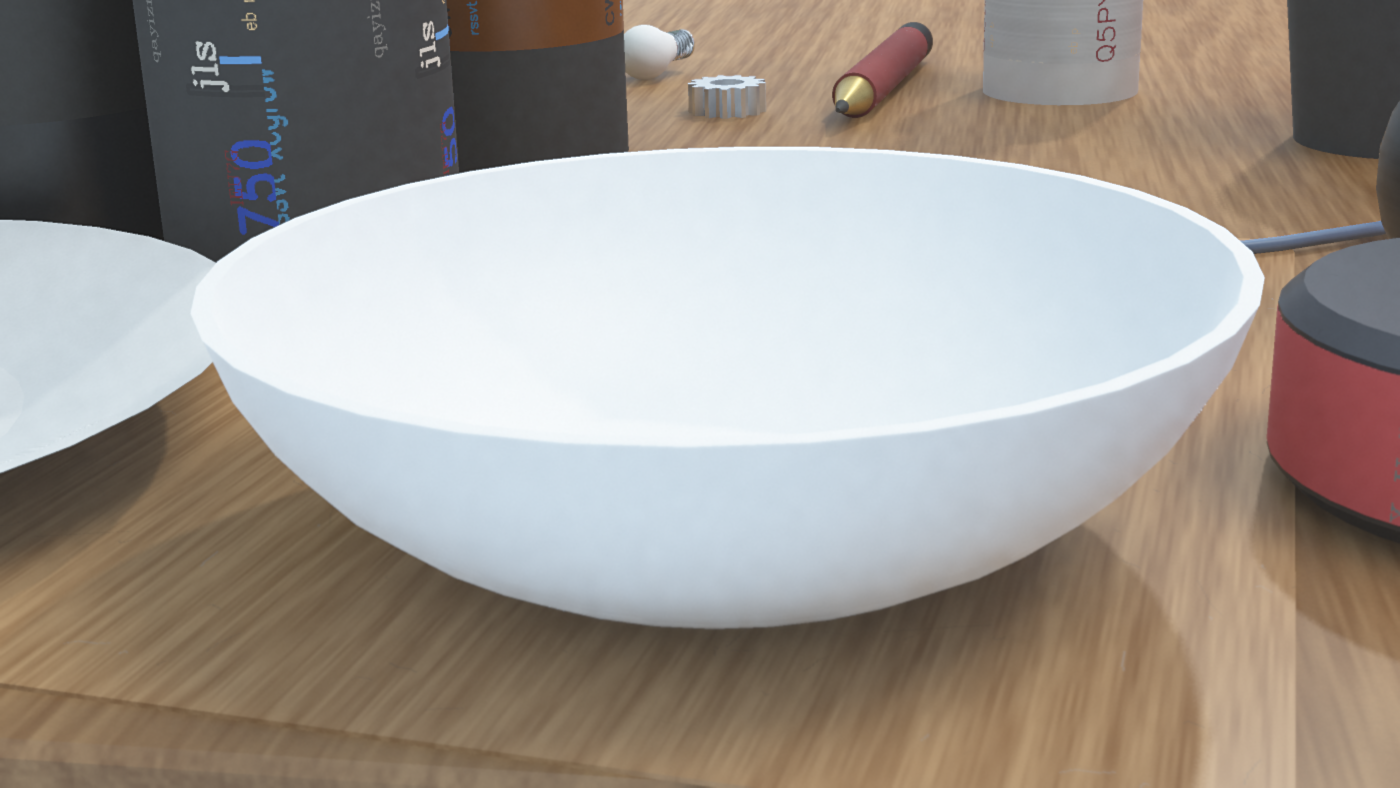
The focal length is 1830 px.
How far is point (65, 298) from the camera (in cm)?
41.5
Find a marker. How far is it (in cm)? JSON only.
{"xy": [881, 70], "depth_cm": 66.2}
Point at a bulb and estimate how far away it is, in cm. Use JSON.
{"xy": [654, 50], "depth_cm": 72.2}
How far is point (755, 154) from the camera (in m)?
0.38
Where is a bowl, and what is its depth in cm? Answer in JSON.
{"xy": [729, 348], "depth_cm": 36.6}
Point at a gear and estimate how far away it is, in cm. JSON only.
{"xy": [727, 96], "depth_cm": 65.3}
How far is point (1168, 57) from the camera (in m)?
0.75
